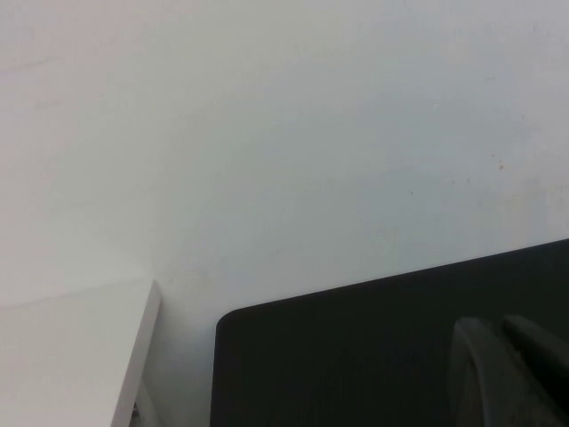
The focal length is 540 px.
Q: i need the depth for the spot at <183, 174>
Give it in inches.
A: 26.7 inches.
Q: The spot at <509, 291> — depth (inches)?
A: 27.3 inches.
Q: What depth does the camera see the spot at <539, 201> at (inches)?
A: 28.9 inches.
